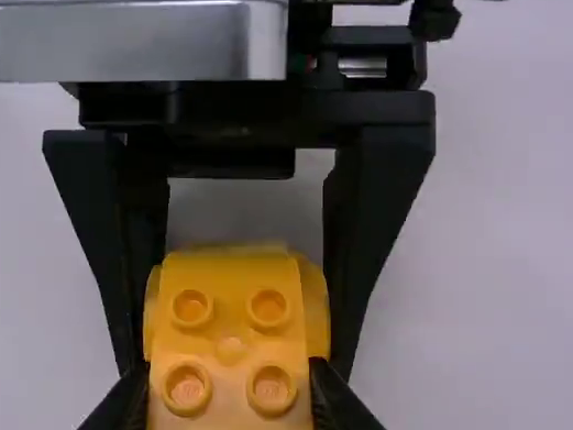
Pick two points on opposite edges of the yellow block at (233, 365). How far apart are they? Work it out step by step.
Actual size ≈ 3.3 cm
Edges: (151, 364), (308, 366)
Size in the image = sqrt((308 - 151)^2 + (366 - 364)^2) = 157 px
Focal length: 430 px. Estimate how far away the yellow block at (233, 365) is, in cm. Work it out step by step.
Depth = focal length * actual size / size in the image = 430 * 3.3 / 157 = 9.0 cm
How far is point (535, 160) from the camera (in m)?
0.207
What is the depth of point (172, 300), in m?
0.096
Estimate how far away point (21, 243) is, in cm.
18.0
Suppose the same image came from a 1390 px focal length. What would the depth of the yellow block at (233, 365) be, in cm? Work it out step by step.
Depth = focal length * actual size / size in the image = 1390 * 3.3 / 157 = 29.2 cm
